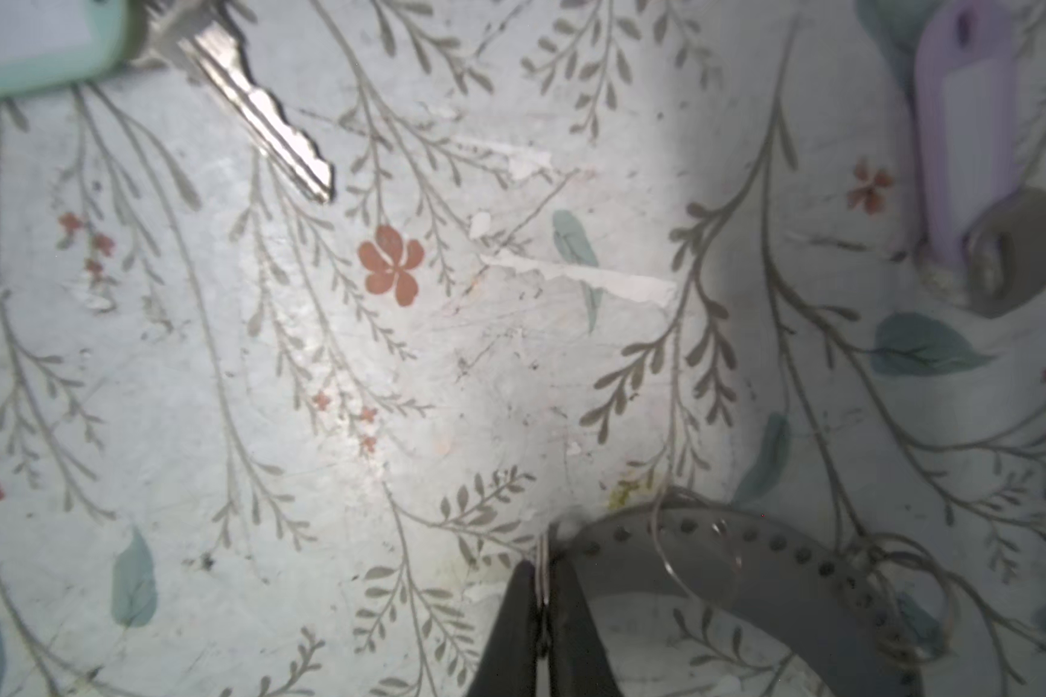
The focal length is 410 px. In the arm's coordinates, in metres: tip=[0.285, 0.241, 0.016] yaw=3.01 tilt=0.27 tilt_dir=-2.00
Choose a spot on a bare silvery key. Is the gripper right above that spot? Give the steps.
Bare silvery key: at (1019, 237)
Going straight down, the gripper lands at: (540, 577)
Gap right in the picture ~ 0.107 m
Gap up in the picture ~ 0.074 m
Picture right, in the arm's axes = (cos(yaw), sin(yaw)) = (cos(3.01), sin(3.01)) = (-0.991, 0.131)
Picture up, in the arm's axes = (-sin(yaw), cos(yaw)) = (-0.131, -0.991)
Move = gap right * picture right + gap up * picture up = 0.107 * (-0.991, 0.131) + 0.074 * (-0.131, -0.991) = (-0.116, -0.059) m
Target = tip + move = (0.285, 0.241) + (-0.116, -0.059) = (0.169, 0.182) m
Length of the move = sqrt((-0.116)**2 + (-0.059)**2) = 0.130 m
Lined up (within 0.02 m)? 0.130 >= 0.02, so no
